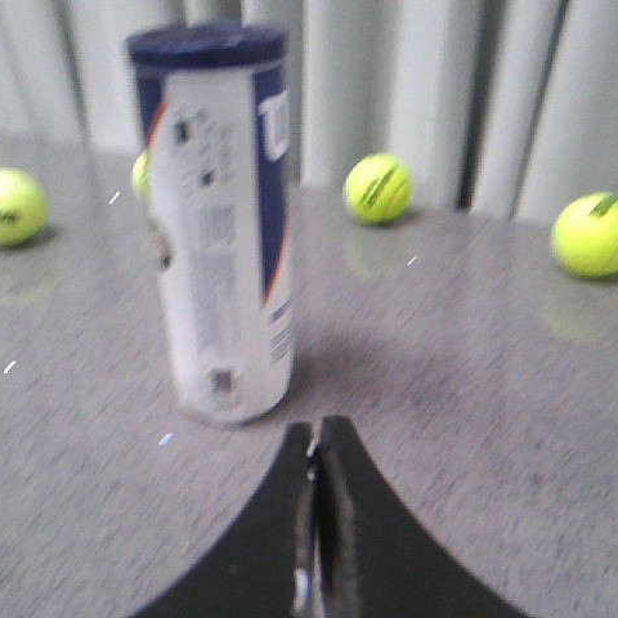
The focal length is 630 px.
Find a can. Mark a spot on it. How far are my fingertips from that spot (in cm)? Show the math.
Where the fingertips would meet: pixel (334, 468), depth ≈ 11.7 cm
Can: pixel (209, 77), depth ≈ 26.8 cm
Forward = object depth - fingertip depth = 26.8 - 11.7 = 15.1 cm
Right of the fingertips ≈ -4.9 cm
Down from the fingertips ≈ -12.3 cm
Total distance = sqrt(forward^2 + right^2 + down^2) = sqrt(15.1^2 + (-4.9)^2 + (-12.3)^2) = 20.1 cm
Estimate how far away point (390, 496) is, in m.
0.085
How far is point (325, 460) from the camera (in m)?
0.095
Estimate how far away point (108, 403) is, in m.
0.400
